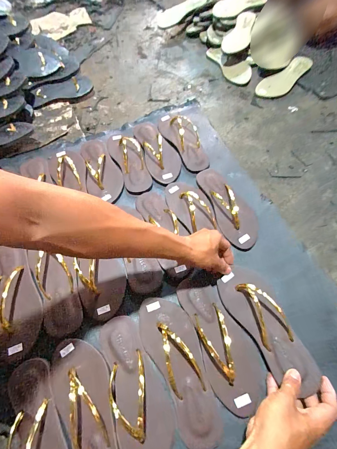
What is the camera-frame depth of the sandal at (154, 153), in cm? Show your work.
Edge pixels: (143, 122), (173, 182)
Actual span across the view ≈ 18.6 cm
Apparent span = √((173 - 143)² + (182 - 122)²) = 67 px
Focal length ≈ 230 px
Distance = focal length · actual span / apparent span = 230 · 18.6 / 67 = 63.9 cm
